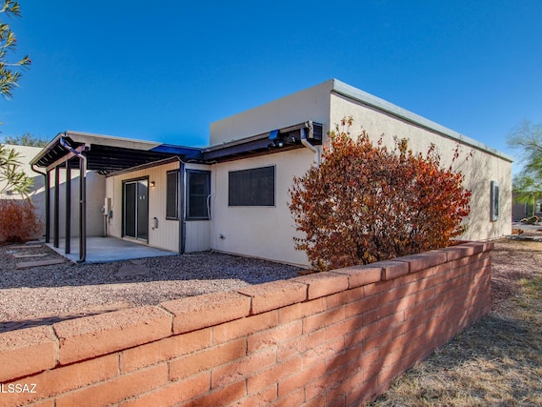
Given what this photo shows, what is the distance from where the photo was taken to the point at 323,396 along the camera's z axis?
2085 millimetres

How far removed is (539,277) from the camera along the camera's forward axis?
21.8ft

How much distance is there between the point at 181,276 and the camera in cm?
633

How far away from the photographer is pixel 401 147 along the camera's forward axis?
434cm

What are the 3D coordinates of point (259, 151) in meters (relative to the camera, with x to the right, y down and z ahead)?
(-0.29, -1.28, 8.05)

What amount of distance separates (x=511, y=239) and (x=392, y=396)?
14411 mm

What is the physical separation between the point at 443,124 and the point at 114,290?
38.5 feet

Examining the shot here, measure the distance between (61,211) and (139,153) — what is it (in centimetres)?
631

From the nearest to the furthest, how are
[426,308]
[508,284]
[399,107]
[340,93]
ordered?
[426,308] → [508,284] → [340,93] → [399,107]

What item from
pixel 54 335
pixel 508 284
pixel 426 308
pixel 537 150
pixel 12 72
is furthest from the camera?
pixel 537 150

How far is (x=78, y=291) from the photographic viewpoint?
16.9 ft

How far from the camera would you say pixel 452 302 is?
348 centimetres

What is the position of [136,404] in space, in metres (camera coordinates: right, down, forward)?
(-0.54, 0.80, 1.30)

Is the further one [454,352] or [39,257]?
[39,257]

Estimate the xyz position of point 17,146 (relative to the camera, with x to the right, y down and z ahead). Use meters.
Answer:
(-9.52, -2.15, 12.05)

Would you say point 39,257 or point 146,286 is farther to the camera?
point 39,257

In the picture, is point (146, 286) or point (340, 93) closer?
point (146, 286)

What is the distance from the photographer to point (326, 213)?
4.07m

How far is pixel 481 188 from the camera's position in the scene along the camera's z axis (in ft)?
43.0

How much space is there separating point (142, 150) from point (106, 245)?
464cm

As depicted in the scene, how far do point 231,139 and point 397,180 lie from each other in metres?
6.71

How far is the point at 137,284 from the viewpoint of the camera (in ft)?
18.6

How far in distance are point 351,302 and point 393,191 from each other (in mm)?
2067
